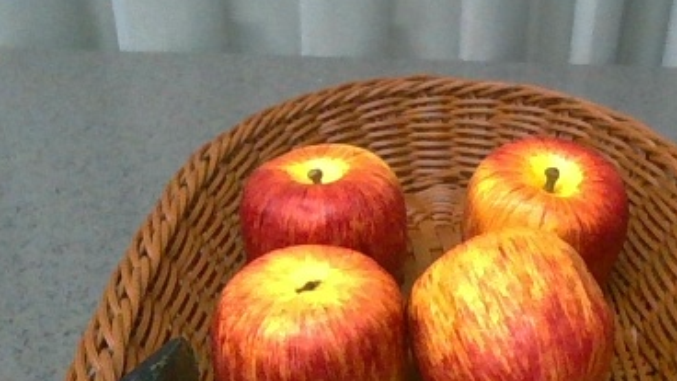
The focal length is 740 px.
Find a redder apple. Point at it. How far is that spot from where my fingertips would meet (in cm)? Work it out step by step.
Where the fingertips would meet: at (490, 349), depth ≈ 10.2 cm
Redder apple: at (309, 321), depth ≈ 22.9 cm
Forward = object depth − fingertip depth = 22.9 − 10.2 = 12.7 cm
Right of the fingertips ≈ -4.5 cm
Down from the fingertips ≈ 1.8 cm
Distance = √(forward² + right² + down²) = √(12.7² + (-4.5)² + 1.8²) = 13.6 cm
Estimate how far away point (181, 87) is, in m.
0.580
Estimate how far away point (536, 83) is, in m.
0.612
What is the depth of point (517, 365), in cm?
22.6
